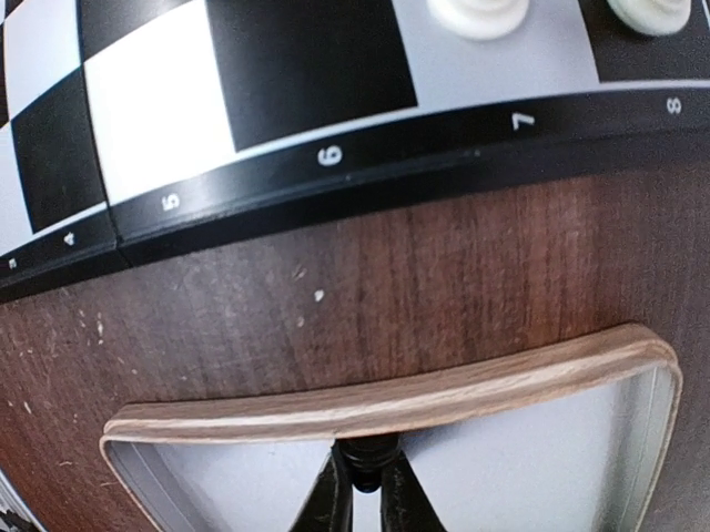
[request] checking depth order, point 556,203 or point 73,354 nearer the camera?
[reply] point 556,203
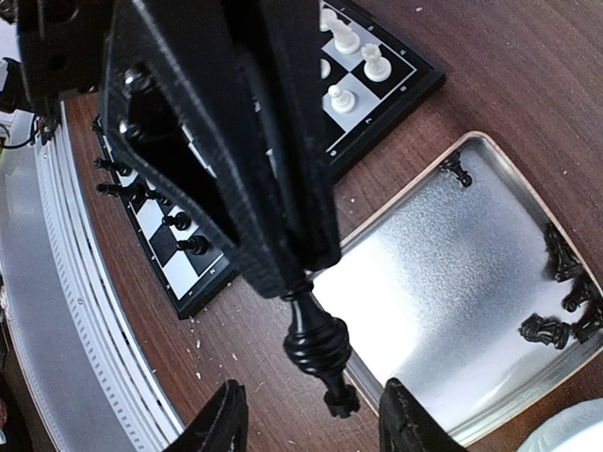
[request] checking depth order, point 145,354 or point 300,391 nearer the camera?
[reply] point 300,391
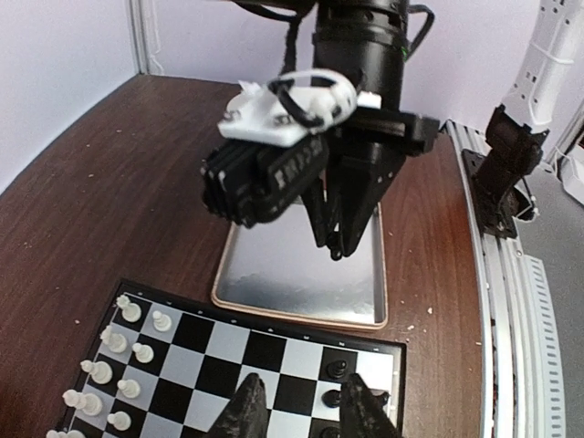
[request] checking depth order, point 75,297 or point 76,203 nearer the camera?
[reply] point 75,297
